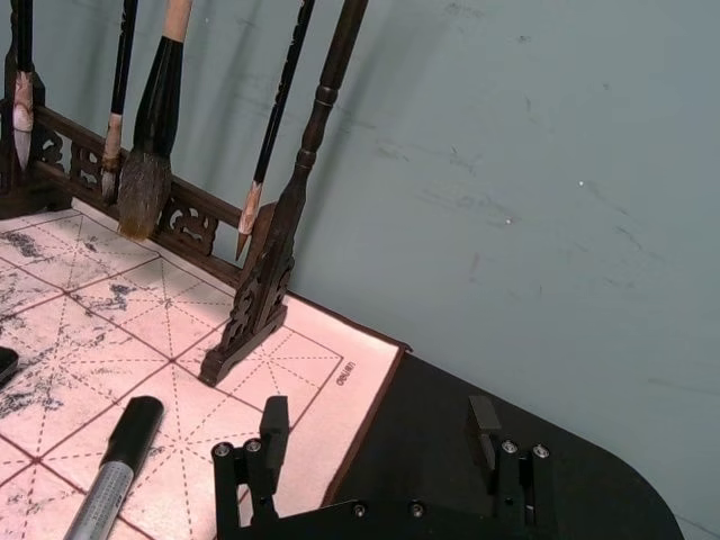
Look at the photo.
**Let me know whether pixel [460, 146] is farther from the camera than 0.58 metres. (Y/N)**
N.

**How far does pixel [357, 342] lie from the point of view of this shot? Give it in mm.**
Its depth is about 408 millimetres.

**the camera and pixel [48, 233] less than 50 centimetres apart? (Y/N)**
Y.

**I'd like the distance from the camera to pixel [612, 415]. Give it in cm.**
40.2 centimetres, roughly.

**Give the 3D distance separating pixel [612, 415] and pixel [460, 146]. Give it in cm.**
roughly 28.1 centimetres

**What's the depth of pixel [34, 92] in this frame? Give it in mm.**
It's roughly 341 millimetres from the lens.

